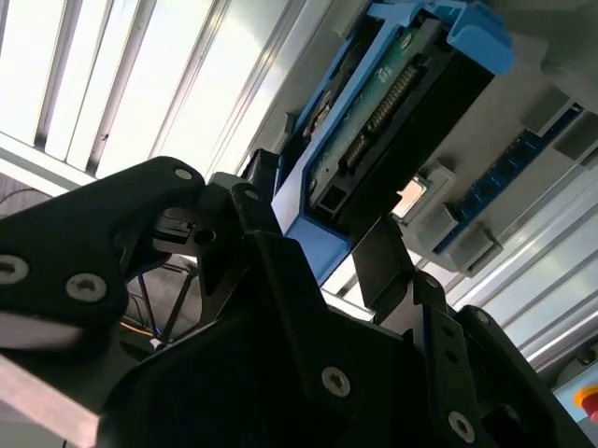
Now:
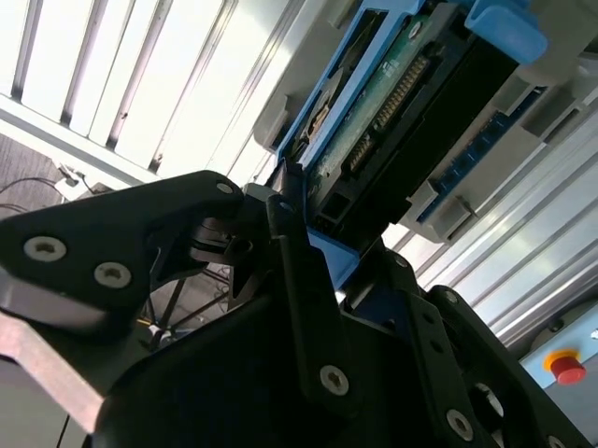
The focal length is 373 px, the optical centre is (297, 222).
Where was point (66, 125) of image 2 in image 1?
[41, 149]
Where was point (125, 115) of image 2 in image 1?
[106, 136]
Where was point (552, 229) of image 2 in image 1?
[584, 255]
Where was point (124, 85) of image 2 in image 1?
[103, 104]
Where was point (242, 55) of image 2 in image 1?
[234, 69]
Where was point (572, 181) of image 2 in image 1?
out of view
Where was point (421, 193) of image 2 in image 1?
[438, 221]
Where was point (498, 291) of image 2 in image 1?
[521, 321]
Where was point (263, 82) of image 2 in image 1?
[258, 99]
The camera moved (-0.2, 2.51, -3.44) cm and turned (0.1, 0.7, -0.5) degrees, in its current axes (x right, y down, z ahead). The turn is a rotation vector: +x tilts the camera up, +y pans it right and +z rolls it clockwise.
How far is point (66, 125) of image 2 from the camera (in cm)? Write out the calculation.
Match in image 1: (41, 149)
Lens distortion: small
Corrected for the turn = (41, 149) rotated by (-0.1, -0.7, 0.5) degrees = (35, 147)
Disparity in x = 35 - 66 = -31 px
Pixels from centre = 35 - 297 = -262 px
Depth = (focal length * move right - pixels from centre * move ahead) / disparity = (373 * (-0.2) - (-262) * (-3.44)) / (-31) = (-74.6 - 901.28) / (-31) = -975.88 / (-31) = 31.5 cm
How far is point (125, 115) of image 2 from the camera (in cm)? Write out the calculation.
Match in image 1: (106, 136)
Lens distortion: small
Corrected for the turn = (106, 136) rotated by (-0.1, -0.7, 0.5) degrees = (101, 134)
Disparity in x = 101 - 125 = -24 px
Pixels from centre = 101 - 297 = -196 px
Depth = (focal length * move right - pixels from centre * move ahead) / disparity = (373 * (-0.2) - (-196) * (-3.44)) / (-24) = (-74.6 - 674.24) / (-24) = -748.84 / (-24) = 31.2 cm
